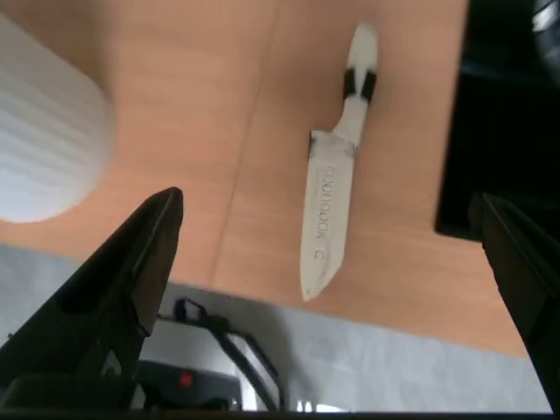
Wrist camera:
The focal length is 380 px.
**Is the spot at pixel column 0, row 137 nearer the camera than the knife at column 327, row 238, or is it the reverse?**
spot at pixel column 0, row 137

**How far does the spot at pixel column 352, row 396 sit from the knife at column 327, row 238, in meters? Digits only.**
0.909

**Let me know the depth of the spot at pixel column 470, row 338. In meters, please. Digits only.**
0.333

